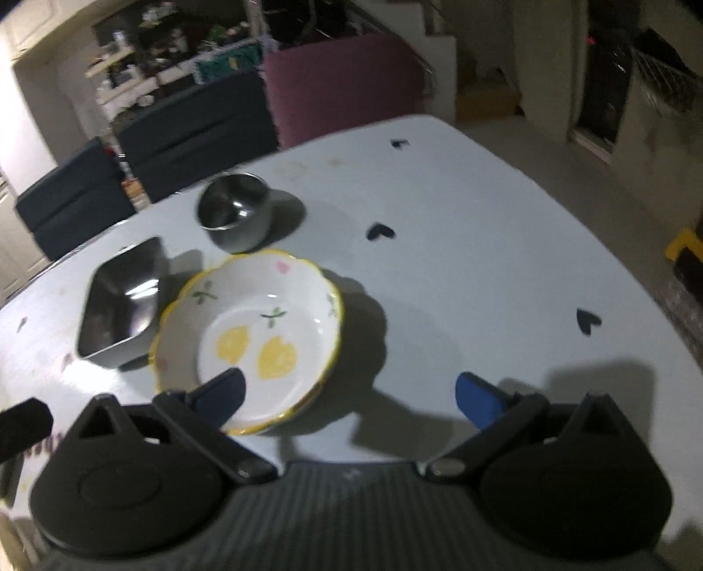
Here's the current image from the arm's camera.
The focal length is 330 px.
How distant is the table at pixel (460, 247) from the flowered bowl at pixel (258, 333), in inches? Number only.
7.9
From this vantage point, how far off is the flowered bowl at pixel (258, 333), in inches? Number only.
10.3
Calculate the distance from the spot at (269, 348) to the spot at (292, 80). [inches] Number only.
61.6
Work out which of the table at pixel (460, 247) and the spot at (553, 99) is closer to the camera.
table at pixel (460, 247)
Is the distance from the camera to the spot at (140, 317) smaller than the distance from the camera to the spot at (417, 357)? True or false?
false
